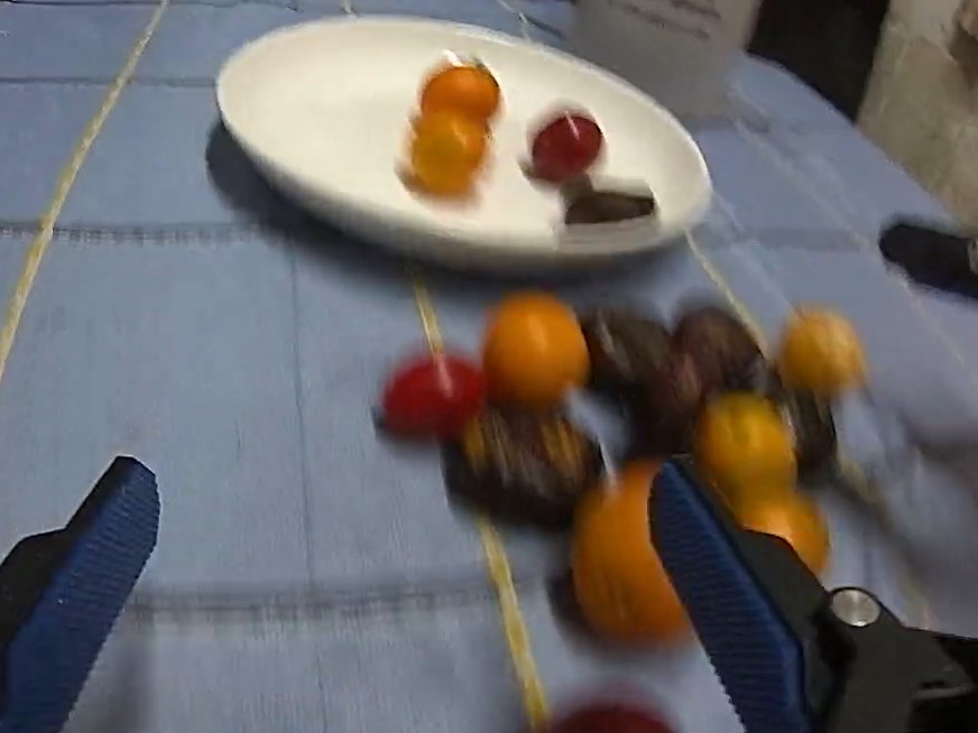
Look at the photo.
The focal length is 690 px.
[request] From the camera's viewpoint, on which side of the small red tomato at (x=433, y=393) is the large orange at (x=626, y=595) not located: left or right?
[reply] Left
[request] As the camera sees it, on which side, left or right, is the small red tomato at (x=433, y=393) free to be touched without a sideways swipe also catching the large orange at (x=626, y=595)?
[reply] Left
